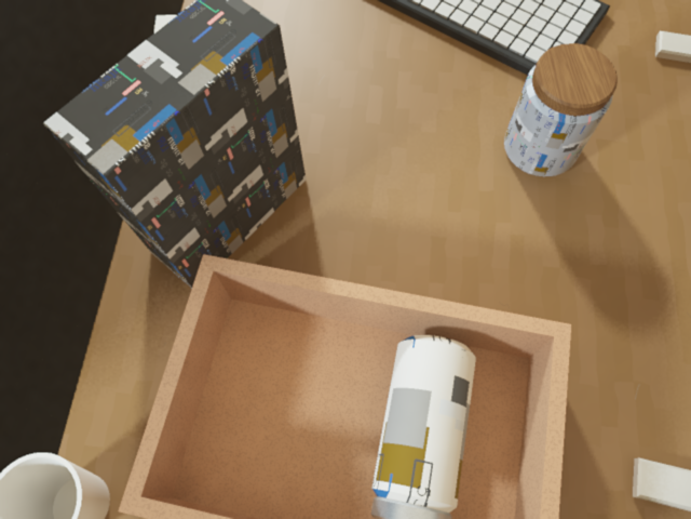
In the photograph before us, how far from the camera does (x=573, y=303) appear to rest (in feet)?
1.762

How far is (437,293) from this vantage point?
54.4 centimetres

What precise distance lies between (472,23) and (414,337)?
38.1cm

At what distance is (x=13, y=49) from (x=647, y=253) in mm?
802

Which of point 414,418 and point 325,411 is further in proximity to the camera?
point 325,411

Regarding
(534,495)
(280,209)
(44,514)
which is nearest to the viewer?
(534,495)

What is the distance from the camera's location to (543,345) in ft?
1.556

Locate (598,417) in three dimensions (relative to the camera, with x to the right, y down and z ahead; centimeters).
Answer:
(21.6, 13.5, 49.7)

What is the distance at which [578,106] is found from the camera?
1.596ft

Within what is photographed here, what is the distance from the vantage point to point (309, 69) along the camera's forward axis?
0.650 m

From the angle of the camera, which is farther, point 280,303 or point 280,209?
point 280,209

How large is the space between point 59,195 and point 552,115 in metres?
0.740

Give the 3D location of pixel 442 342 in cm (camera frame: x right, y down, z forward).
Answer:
(7.6, 6.5, 45.7)

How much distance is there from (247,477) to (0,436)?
0.517 meters

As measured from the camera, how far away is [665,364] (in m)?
0.513

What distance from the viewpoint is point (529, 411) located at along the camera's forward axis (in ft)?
1.577

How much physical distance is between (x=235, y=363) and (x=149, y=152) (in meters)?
0.218

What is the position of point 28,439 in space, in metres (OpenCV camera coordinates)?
(-0.476, 0.270, 0.875)

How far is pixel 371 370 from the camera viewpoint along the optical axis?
0.515m

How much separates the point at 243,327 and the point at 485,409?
0.741 feet

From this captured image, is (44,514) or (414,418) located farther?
(44,514)

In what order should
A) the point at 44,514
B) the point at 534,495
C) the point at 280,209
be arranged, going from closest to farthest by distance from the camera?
the point at 534,495, the point at 44,514, the point at 280,209

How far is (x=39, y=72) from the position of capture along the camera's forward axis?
827 mm
